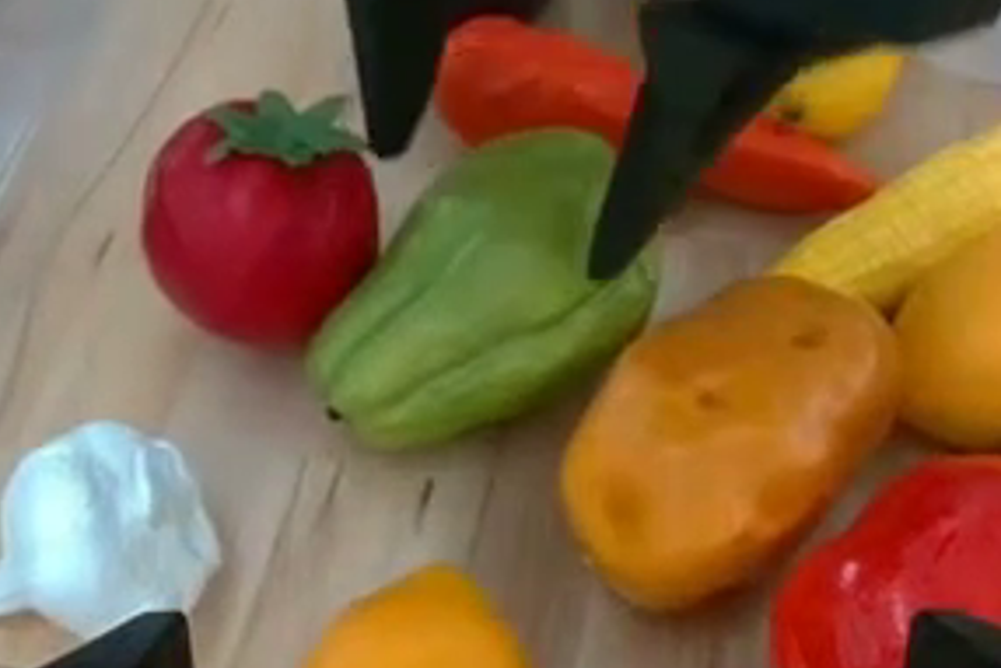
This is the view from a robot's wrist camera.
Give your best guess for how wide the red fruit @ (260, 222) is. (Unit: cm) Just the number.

6.2

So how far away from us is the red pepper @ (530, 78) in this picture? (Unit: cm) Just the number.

34.4

